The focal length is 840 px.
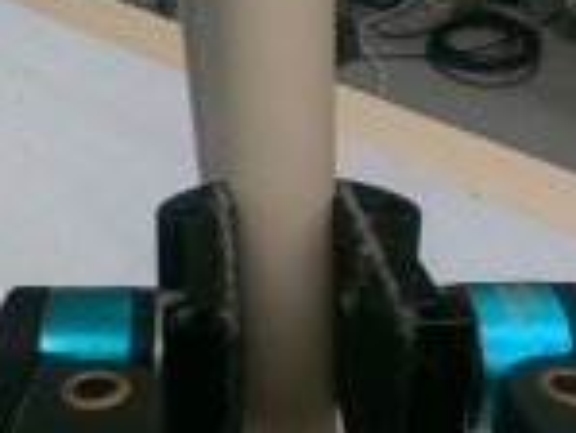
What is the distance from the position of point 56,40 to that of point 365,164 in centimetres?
28.6

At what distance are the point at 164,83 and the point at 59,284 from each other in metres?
0.20

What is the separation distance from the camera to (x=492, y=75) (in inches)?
67.66

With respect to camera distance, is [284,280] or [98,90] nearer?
[284,280]

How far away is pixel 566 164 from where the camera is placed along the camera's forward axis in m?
1.53

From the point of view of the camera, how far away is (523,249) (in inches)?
19.58

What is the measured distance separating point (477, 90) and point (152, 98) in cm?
118.0

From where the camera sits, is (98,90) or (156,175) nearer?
(156,175)

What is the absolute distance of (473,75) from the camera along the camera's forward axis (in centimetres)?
172.1

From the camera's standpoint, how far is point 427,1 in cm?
189.0

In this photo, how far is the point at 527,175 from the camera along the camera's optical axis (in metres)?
0.55

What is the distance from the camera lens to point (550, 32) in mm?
1811

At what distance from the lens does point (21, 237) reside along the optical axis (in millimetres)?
508

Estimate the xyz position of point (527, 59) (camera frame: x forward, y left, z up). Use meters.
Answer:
(1.733, -0.469, 0.311)

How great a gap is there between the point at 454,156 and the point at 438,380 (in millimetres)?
502

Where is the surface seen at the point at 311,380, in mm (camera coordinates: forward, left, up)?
(111, -3, -22)
